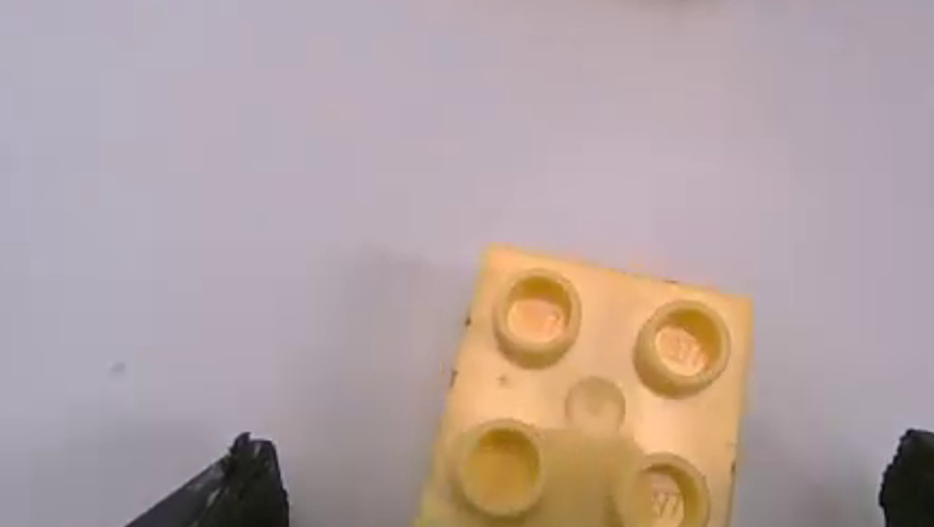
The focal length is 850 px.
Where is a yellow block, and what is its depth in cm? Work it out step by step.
Pixel: (574, 508)
Edges: (432, 462), (729, 518)
Size in pixels = √((729 − 432)² + (518 − 462)²) = 302 px
Physical size ≈ 3.1 cm
Distance from the camera = focal length × physical size / size in pixels = 850 × 3.1 / 302 = 8.7 cm
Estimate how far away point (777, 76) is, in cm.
13.1
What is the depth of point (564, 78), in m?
0.129
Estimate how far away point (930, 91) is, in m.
0.133
